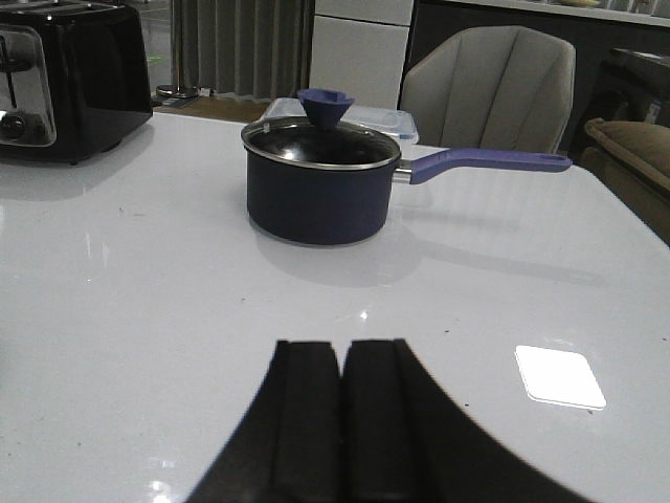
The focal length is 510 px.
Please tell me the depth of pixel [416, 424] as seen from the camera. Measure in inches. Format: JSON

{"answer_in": 3.3}

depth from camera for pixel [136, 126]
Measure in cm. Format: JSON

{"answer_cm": 78.0}

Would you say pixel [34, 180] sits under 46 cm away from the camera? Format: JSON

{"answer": false}

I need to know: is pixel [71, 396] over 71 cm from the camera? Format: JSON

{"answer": false}

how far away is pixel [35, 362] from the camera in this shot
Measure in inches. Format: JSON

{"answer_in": 13.8}

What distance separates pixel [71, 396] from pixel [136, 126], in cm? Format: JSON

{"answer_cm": 54.4}

